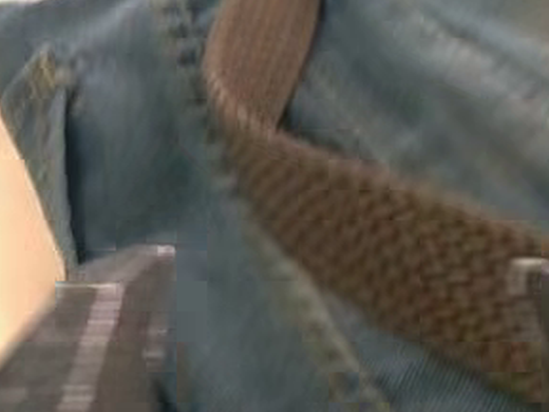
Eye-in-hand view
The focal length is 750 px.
Estimate the distance that separates the spot at (392, 306) and the belt located at (394, 240). Roughly 0.6 in.
Let me know the depth of the belt located at (394, 240). Roughly 6.5 in.
Please estimate how far the spot at (88, 141) lies from the spot at (8, 14). Roughly 2.1 in.
I'm wondering how far the spot at (289, 348) is from the spot at (190, 74). Roughly 3.0 in.
